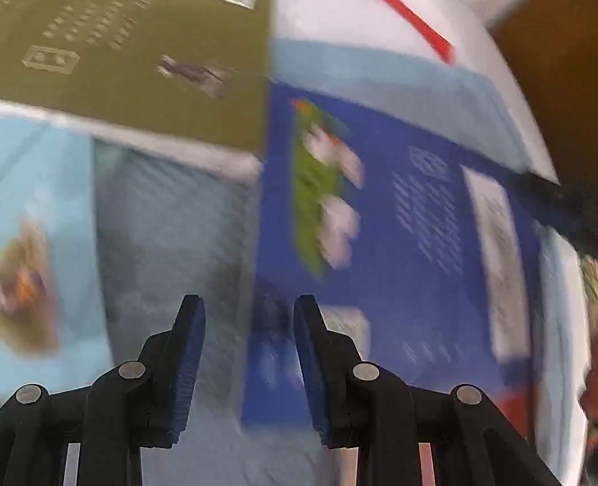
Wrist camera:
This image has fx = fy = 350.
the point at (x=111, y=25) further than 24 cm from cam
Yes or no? No
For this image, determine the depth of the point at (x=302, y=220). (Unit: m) Roughly 0.147 m
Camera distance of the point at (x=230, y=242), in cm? Roughly 14.3 cm
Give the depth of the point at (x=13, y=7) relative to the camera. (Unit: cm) Roughly 10.6 cm
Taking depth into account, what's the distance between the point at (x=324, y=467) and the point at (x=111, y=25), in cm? Roughly 23.8 cm
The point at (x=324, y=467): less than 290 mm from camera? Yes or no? Yes
